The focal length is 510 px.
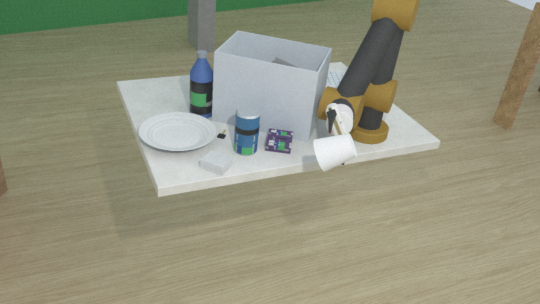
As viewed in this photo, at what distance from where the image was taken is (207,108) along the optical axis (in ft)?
5.07

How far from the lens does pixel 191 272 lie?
77.43 inches

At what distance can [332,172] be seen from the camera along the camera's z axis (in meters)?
2.63

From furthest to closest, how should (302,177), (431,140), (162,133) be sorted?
(302,177), (431,140), (162,133)

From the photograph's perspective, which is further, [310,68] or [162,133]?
[310,68]

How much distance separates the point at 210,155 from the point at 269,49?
44.1cm

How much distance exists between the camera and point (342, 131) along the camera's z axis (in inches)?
51.40

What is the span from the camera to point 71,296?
5.977ft

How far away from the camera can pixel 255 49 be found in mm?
1611

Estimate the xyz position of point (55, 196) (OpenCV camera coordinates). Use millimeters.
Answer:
(-951, 196, 2276)

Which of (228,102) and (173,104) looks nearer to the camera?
(228,102)

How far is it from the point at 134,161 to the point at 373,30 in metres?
1.55

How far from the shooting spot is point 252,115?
1.35 m

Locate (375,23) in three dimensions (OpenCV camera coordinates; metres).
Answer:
(0.285, -0.349, 1.393)

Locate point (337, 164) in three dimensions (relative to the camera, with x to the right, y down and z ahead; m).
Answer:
(0.153, 0.028, 1.174)

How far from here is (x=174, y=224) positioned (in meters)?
2.19

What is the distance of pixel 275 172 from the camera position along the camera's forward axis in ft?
4.53

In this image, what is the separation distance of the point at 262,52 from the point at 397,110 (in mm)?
498

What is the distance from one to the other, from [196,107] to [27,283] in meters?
0.95

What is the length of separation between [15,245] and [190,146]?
41.24 inches

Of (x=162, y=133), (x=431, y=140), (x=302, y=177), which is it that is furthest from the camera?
(x=302, y=177)

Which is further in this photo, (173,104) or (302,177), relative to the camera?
(302,177)

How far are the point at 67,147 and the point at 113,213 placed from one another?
1.968 ft
